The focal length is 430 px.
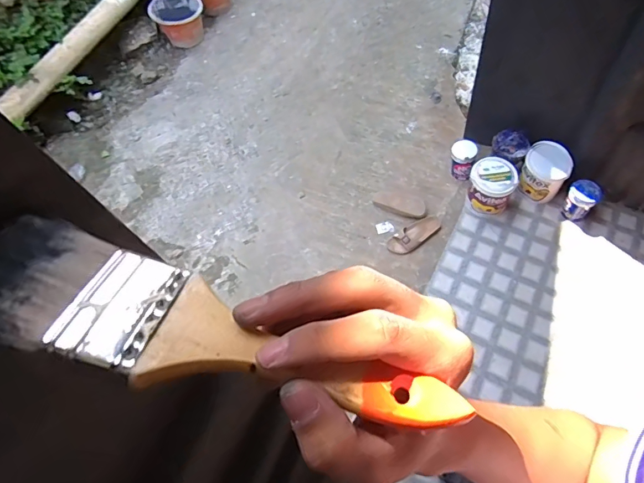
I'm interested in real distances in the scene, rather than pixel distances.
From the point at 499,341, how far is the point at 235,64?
2.03m

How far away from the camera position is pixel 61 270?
0.618ft

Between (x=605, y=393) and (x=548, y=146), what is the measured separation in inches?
37.49

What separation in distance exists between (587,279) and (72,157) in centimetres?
245.4

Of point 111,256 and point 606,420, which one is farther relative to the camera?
point 606,420

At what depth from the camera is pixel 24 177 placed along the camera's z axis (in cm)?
24.1

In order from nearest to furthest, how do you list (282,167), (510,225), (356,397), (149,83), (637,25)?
(356,397)
(637,25)
(510,225)
(282,167)
(149,83)

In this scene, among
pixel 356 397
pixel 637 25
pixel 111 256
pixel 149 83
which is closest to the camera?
pixel 356 397

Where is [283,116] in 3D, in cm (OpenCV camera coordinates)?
(-19.1, -66.1, 225.8)

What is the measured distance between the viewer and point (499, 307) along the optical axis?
161.3 cm

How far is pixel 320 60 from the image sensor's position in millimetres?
2487

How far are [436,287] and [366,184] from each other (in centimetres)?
59.9

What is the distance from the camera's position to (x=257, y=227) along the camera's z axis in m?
1.96

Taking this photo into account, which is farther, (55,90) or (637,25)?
(55,90)

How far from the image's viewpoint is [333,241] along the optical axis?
6.181 feet

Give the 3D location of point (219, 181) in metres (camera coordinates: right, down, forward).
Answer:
(-0.475, -0.292, 2.125)

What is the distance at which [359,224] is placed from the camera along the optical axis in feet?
6.22

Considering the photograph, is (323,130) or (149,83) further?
(149,83)

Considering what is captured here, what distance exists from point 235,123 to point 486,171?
130.9 centimetres

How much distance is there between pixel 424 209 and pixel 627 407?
3.387ft

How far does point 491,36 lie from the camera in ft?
4.88

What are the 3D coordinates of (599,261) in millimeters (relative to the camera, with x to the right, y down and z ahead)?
(1167, 87, 1673)

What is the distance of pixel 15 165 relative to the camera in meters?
0.24
